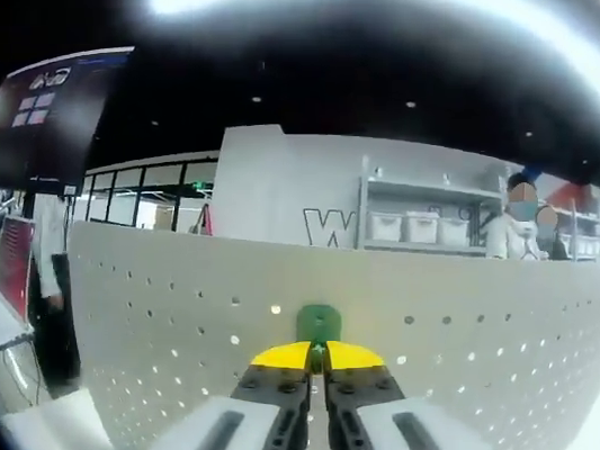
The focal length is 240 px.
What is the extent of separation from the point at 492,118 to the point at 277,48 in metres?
2.502

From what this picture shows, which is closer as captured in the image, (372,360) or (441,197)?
(372,360)

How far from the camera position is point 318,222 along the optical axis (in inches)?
105.03

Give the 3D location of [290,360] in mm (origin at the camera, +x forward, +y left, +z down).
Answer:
(80, 4, 52)

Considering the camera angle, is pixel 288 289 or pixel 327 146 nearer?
pixel 288 289

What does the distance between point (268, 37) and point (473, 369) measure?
7.582 ft

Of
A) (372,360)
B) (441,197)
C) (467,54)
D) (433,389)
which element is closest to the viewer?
(372,360)

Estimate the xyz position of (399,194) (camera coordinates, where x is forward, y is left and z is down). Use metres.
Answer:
(2.245, -0.996, -0.318)

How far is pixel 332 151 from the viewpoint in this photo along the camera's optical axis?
277.6 cm

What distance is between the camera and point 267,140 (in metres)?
2.776

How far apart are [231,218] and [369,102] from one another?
6.621 ft

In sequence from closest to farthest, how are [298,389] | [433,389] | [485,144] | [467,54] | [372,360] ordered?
[298,389] < [372,360] < [433,389] < [467,54] < [485,144]

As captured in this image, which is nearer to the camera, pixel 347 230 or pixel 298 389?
pixel 298 389

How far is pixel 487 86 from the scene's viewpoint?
1.538m

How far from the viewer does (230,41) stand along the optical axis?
1.595m

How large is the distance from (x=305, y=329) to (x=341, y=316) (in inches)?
0.83

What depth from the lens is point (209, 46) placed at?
163.0cm

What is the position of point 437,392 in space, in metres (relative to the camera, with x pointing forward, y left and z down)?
(0.105, -0.086, 0.108)

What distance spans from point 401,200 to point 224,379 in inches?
102.19

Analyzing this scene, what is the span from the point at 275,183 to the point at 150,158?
2876 mm

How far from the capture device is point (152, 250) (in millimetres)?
151

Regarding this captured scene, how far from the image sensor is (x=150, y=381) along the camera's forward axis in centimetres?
14.1

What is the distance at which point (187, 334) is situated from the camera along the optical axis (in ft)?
0.454
